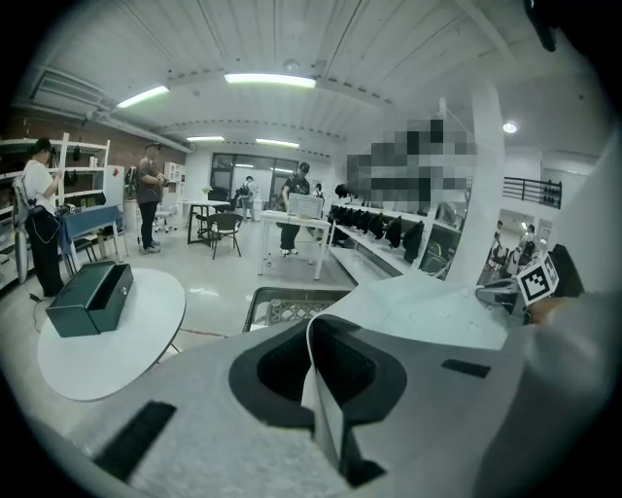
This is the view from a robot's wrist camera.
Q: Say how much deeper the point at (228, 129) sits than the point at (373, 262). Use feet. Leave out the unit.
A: 1.9
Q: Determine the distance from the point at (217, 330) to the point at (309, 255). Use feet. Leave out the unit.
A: 6.6
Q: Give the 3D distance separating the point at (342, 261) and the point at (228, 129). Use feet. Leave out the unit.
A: 14.5
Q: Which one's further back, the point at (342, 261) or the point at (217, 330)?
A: point at (342, 261)
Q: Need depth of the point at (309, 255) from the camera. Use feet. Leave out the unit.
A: 9.0
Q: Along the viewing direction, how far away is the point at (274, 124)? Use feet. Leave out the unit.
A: 10.3
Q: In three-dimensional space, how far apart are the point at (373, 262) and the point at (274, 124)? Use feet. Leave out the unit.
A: 13.5
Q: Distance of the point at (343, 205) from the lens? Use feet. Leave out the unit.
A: 7.9
